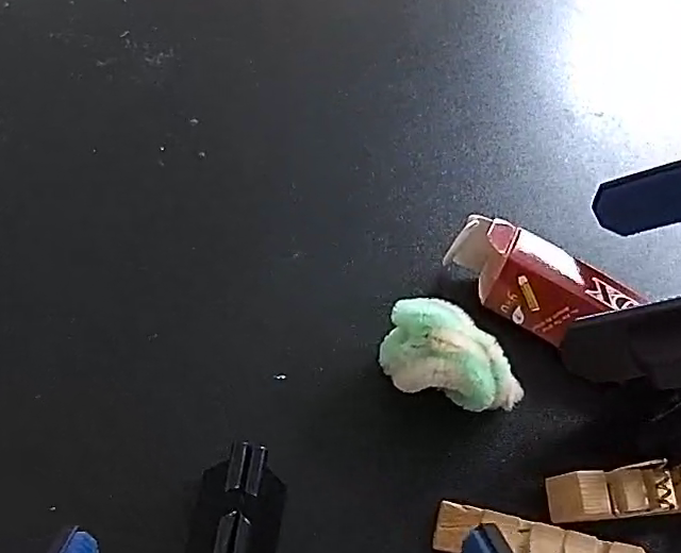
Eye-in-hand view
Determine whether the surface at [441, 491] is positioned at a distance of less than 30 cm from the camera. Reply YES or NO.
YES

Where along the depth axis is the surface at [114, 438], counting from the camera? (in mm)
approximately 142 mm

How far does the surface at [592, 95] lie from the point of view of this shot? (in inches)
approximately 10.2 in

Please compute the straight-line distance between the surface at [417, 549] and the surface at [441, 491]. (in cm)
approximately 1.5 cm

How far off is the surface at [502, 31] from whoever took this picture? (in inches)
approximately 10.8 in

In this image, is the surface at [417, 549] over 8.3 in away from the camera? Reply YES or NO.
NO

